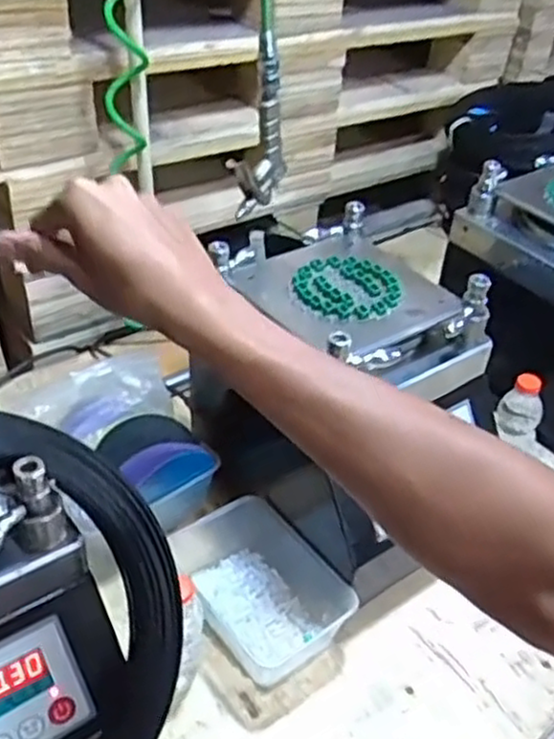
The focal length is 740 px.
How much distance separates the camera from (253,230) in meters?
1.323

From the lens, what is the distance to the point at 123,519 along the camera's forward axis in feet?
1.739

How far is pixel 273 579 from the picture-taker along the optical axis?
759mm

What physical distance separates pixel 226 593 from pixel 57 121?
2.109 feet

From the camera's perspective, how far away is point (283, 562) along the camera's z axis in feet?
2.475

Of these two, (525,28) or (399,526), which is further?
(525,28)

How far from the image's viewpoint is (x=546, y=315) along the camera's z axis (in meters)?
0.923

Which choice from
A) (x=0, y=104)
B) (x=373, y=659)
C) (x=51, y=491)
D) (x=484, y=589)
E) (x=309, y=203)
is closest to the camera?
(x=484, y=589)

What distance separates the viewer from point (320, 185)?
1.369 meters

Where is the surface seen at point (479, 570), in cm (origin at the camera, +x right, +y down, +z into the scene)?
(10.1, 10.0, 36.1)

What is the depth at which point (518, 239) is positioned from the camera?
36.33 inches

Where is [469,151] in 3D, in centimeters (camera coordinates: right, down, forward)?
(33.3, -37.4, 131.1)

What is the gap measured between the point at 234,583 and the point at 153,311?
1.360 ft

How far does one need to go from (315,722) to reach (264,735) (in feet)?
0.156

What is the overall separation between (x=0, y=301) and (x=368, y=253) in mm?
603

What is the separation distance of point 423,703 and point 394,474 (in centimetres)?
40.3

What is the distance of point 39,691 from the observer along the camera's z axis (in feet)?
1.679

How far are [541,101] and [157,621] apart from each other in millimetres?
1480

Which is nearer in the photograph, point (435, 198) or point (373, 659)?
point (373, 659)

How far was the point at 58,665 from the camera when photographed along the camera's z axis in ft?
1.700

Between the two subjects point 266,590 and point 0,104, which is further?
point 0,104

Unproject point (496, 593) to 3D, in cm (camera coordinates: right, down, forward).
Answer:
(10.9, 11.1, 35.9)

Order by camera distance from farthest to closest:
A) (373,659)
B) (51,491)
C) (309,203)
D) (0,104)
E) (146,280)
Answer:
(309,203)
(0,104)
(373,659)
(51,491)
(146,280)
